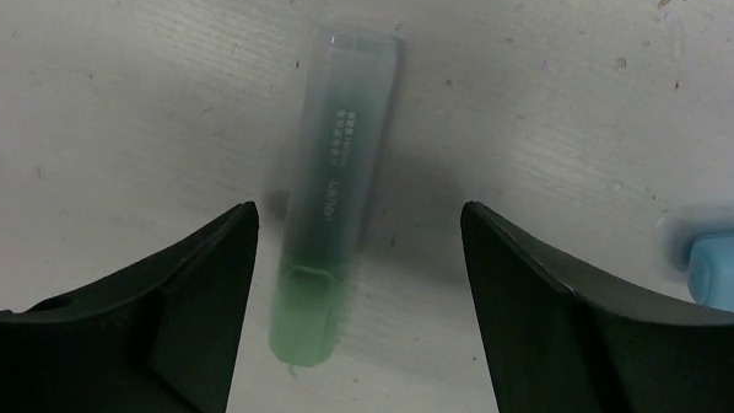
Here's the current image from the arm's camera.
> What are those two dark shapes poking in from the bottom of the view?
The gripper's fingers
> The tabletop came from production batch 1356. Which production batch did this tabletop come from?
The tabletop came from production batch 1356.
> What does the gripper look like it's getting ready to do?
It seems to be lining up to pick up the slim object lying between its fingers.
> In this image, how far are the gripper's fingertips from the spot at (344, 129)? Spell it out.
One inch
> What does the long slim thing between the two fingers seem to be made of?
Translucent plastic
